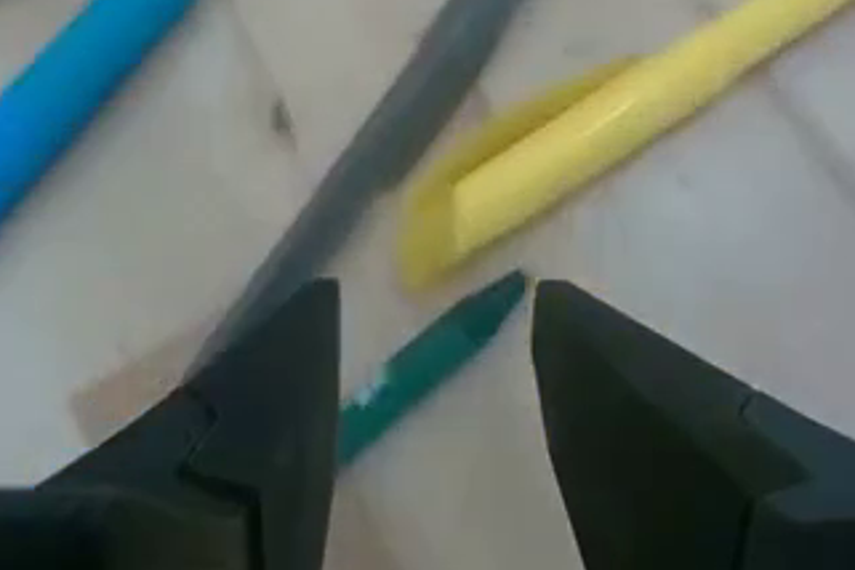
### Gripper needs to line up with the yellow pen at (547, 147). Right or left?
Right.

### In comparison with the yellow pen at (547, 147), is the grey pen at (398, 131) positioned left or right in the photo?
Left.

